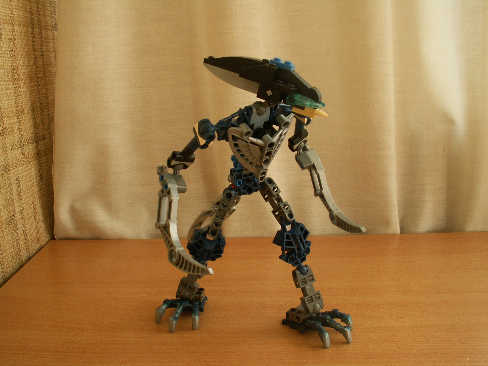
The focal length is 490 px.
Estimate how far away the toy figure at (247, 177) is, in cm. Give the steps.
Opposite edges: (286, 60), (286, 324)
Physical size ≈ 20.2 cm
Size in the image = 324 - 60 = 264 px
Depth = focal length · physical size / size in the image = 490 · 20.2 / 264 = 37.5 cm
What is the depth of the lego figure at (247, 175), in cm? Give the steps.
Opposite edges: (286, 60), (286, 325)
Physical size ≈ 20.4 cm
Size in the image = 325 - 60 = 265 px
Depth = focal length · physical size / size in the image = 490 · 20.4 / 265 = 37.7 cm
